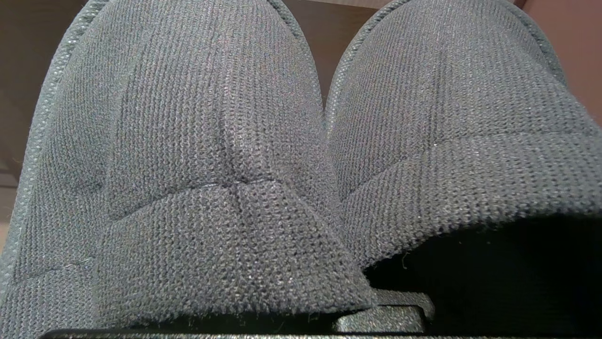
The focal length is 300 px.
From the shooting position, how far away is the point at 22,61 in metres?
0.841

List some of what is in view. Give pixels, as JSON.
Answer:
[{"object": "slippers", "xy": [301, 156]}]

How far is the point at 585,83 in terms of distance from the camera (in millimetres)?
438

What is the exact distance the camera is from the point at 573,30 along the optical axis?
462 millimetres

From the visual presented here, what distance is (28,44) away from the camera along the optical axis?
0.857 m
